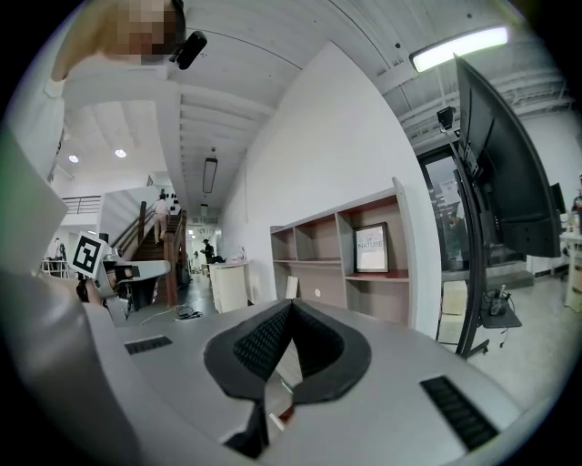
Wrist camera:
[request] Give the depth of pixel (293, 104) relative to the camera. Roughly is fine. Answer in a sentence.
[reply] From the viewpoint of this photo, pixel (293, 104) is 106 cm away.
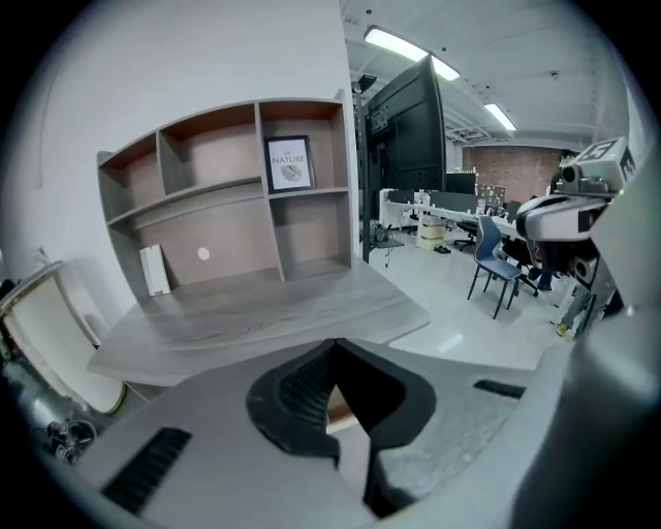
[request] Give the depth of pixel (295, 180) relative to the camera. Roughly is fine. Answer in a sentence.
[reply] From the viewpoint of this photo, pixel (295, 180) is 49 cm away.
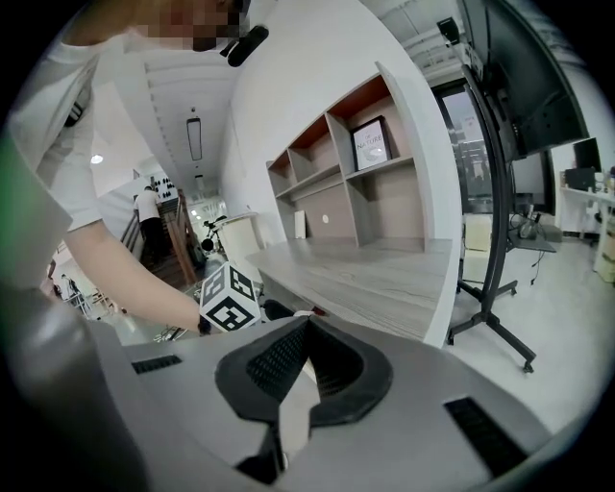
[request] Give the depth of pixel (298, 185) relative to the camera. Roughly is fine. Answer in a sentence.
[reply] From the viewpoint of this photo, pixel (298, 185) is 76 cm away.
